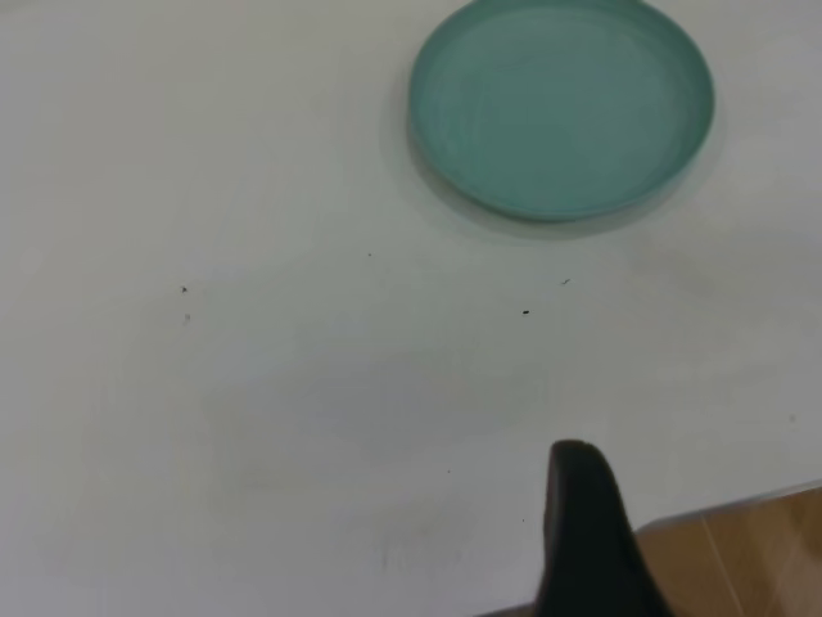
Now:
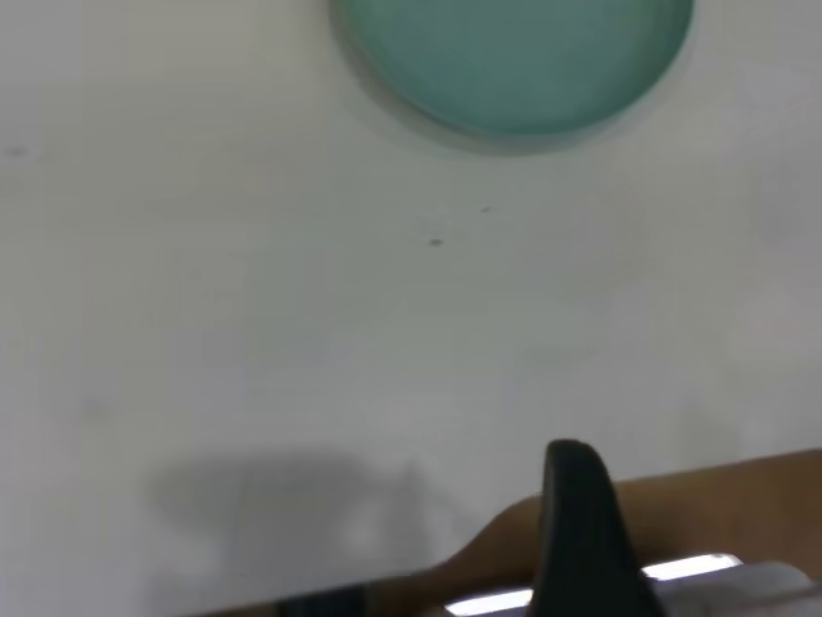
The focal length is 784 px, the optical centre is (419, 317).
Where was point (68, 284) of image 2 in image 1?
[232, 383]
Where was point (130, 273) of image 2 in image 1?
[279, 368]
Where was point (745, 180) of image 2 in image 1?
[803, 226]
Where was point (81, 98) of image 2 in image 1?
[237, 247]
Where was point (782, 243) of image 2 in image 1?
out of view
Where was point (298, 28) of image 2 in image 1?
[396, 174]
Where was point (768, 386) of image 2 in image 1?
out of view
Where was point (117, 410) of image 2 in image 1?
[274, 478]
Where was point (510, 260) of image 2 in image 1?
[596, 318]
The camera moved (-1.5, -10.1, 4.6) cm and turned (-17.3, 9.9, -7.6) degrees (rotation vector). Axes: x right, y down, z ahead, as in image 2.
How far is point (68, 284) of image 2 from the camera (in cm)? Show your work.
Match in image 1: (232, 383)
Lens distortion: small
Without the rotation = (232, 383) rotated by (17.3, -9.9, 7.6) degrees = (82, 103)
Parallax in y = 103 - 284 = -181 px
Pixels from centre = 103 - 317 = -214 px
Depth = (focal length × move down - pixels from centre × move ahead) / parallax = (784 × (-10.1) - (-214) × 4.6) / (-181) = (-7918.4 - (-984.4)) / (-181) = -6934 / (-181) = 38.3 cm
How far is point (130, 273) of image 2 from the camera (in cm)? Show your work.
Match in image 1: (279, 368)
Lens distortion: small
Without the rotation = (279, 368) rotated by (17.3, -9.9, 7.6) degrees = (136, 94)
Parallax in y = 94 - 273 = -179 px
Pixels from centre = 94 - 317 = -223 px
Depth = (focal length × move down - pixels from centre × move ahead) / parallax = (784 × (-10.1) - (-223) × 4.6) / (-179) = (-7918.4 - (-1025.8)) / (-179) = -6892.6 / (-179) = 38.5 cm
